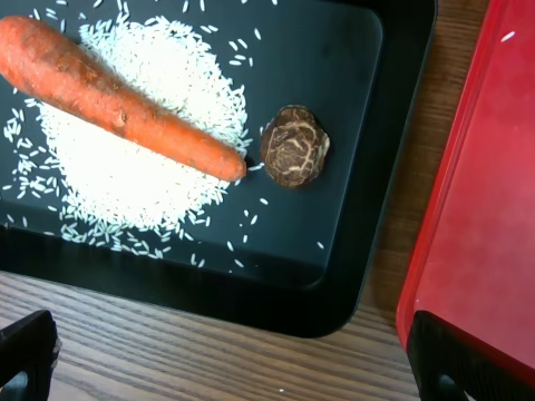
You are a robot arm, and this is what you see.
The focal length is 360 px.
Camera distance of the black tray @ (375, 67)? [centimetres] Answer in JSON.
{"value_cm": 19.8}
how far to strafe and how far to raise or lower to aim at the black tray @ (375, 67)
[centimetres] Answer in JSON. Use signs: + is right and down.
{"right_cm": 7.7, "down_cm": -5.1}
